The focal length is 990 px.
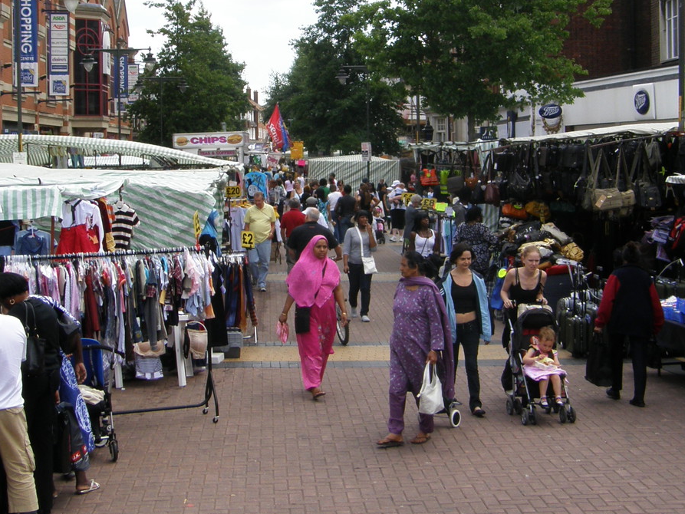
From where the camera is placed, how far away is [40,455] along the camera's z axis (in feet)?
23.4

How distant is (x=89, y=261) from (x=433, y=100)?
70.8 feet

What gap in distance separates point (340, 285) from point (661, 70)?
22.3 m

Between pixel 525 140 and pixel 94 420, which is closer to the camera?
pixel 94 420

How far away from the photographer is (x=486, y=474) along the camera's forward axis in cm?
809

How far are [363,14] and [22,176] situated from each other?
18.8 meters

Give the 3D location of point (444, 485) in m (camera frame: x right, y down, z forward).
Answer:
(0.79, 1.75, 7.79)

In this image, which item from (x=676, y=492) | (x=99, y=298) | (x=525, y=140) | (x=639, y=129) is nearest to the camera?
(x=676, y=492)

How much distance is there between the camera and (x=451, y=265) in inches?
422

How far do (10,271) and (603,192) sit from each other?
28.1ft

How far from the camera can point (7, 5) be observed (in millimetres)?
39222

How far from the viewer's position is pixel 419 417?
9.37 meters

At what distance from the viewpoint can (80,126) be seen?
5515 cm

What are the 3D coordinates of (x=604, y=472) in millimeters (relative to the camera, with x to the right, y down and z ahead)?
(2100, 1718, 8085)

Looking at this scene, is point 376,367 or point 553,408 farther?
point 376,367

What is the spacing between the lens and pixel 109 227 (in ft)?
41.0

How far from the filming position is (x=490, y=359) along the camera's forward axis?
1293 cm

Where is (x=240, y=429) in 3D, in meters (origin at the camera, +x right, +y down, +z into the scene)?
(-0.95, 1.61, 9.48)

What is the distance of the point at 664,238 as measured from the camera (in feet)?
43.4

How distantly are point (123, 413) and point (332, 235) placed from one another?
6665 mm

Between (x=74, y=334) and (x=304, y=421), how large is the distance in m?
2.98

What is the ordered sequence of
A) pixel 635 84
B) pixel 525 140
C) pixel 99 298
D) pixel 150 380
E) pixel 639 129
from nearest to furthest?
pixel 99 298
pixel 150 380
pixel 639 129
pixel 525 140
pixel 635 84

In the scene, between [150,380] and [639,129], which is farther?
[639,129]
